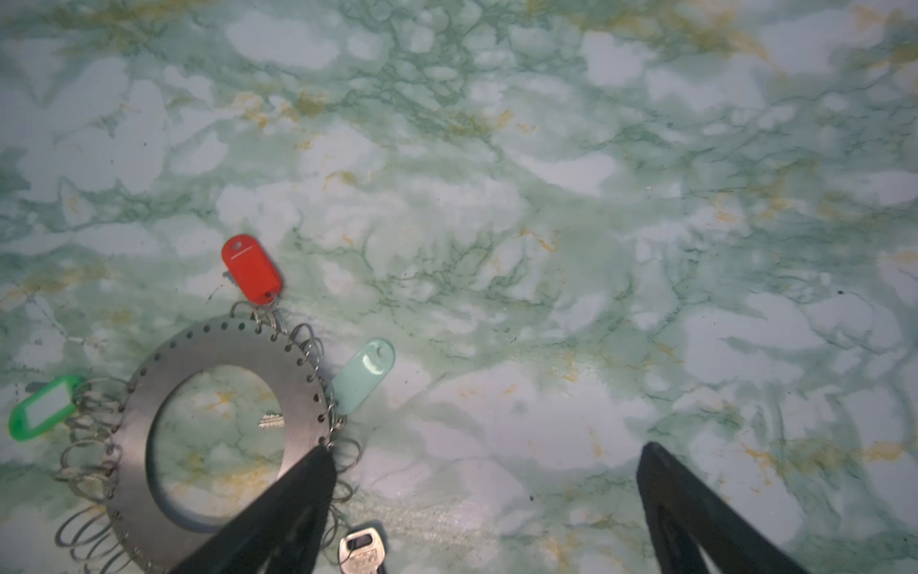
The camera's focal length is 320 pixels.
* **length (the red-tagged key at [253, 271]):** 5 cm
* **the greenish tag at [361, 373] width across:** 2 cm
* **3D distance between the small silver key at [361, 553] and the greenish tag at [361, 373]:** 9 cm
